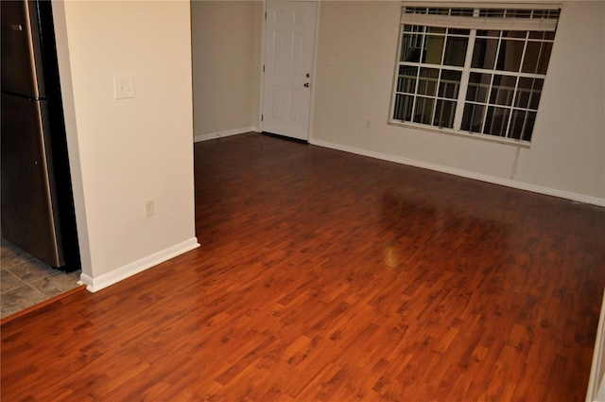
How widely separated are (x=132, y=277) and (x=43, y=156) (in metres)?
0.92

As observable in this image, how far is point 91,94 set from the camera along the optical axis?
8.31ft

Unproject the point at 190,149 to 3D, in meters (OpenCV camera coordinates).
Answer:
(-0.78, -0.36, 3.22)

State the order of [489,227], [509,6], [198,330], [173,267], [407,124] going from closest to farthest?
[198,330] < [173,267] < [489,227] < [509,6] < [407,124]

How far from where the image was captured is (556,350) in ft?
8.38

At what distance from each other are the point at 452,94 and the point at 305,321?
162 inches

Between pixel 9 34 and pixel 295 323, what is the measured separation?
228 centimetres

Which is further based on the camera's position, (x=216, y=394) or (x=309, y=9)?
(x=309, y=9)

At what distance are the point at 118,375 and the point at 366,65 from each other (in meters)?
5.06

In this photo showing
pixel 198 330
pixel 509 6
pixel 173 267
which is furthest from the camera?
pixel 509 6

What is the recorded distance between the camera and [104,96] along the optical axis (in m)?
2.60

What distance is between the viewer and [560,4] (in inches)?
187

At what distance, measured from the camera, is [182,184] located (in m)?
3.26

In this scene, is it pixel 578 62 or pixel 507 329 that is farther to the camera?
pixel 578 62

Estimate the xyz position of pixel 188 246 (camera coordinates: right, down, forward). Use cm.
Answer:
(-85, 34, 342)

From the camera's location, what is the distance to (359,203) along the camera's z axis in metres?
4.61

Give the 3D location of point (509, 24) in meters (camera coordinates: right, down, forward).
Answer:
(2.28, -1.95, 5.07)

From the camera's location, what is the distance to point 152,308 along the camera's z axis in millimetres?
2705

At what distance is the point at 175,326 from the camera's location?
256 cm

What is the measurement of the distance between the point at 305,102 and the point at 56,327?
5.02 m

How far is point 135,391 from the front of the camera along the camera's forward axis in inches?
82.4

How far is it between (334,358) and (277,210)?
207 cm

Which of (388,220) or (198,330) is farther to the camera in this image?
(388,220)
